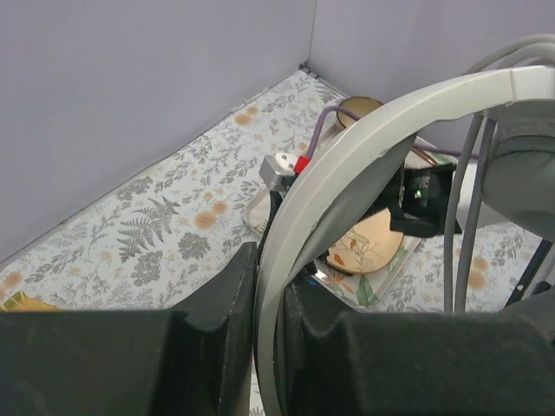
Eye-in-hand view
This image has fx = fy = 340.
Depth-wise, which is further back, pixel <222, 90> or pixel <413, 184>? pixel <222, 90>
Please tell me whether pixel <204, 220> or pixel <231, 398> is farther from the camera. pixel <204, 220>
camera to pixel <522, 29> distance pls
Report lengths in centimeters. 58.4 centimeters
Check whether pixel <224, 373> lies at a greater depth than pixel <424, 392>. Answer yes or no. yes
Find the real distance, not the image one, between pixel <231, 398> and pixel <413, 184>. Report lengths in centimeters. 39.3 centimeters
